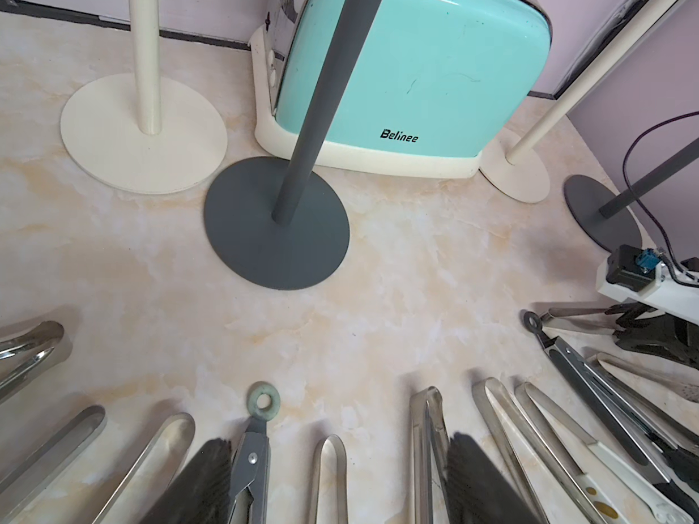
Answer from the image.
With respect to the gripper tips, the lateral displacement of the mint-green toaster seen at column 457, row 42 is 102 mm to the right.
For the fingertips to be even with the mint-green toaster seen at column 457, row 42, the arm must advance 291 mm.
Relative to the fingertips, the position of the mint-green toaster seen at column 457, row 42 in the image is higher.
